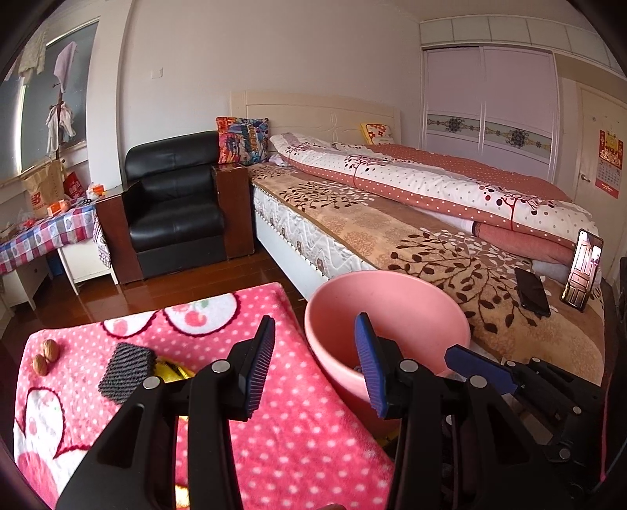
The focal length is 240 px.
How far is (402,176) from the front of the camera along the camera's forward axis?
71.1cm

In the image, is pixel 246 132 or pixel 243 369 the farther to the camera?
pixel 246 132

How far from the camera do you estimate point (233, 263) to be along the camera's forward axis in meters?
1.387

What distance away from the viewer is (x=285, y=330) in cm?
30.4

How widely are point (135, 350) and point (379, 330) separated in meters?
0.396

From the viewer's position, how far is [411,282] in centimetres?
37.6

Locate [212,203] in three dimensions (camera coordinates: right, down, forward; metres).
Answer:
(-0.579, -0.314, 1.263)

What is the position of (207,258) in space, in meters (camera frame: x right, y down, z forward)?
(-0.626, 0.000, 1.317)

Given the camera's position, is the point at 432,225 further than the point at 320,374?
Yes

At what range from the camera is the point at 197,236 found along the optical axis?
3.978ft

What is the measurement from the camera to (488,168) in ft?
4.061

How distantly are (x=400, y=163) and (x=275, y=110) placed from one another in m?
1.313

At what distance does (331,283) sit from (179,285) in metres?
1.151

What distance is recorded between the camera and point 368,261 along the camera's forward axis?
541mm

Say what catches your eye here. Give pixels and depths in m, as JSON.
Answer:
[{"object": "bed", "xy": [451, 235], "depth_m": 0.543}, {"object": "dark ribbed block", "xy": [125, 370], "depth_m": 0.192}, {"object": "pink dotted blanket", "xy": [274, 412], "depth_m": 0.210}, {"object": "yellow wrapper", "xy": [172, 370], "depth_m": 0.216}]

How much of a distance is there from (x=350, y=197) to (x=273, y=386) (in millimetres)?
695

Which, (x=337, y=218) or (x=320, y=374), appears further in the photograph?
(x=337, y=218)

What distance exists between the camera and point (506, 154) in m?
1.698
